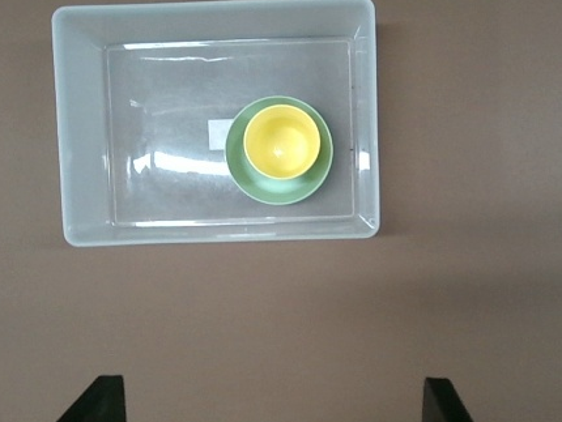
Need depth of the cup near (282, 141) from the camera. -> 22.0 in
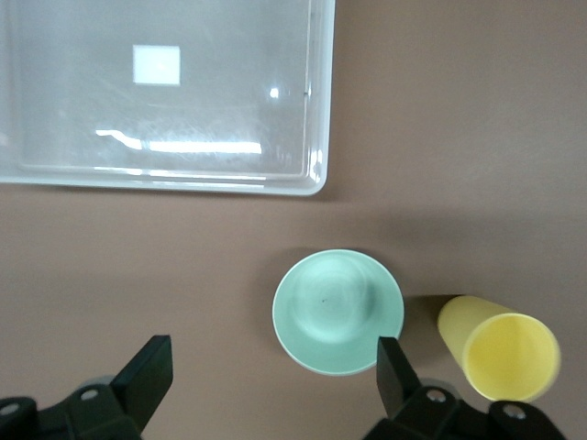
Need depth of the yellow cup near (503, 350) from the camera. -> 13.4 in
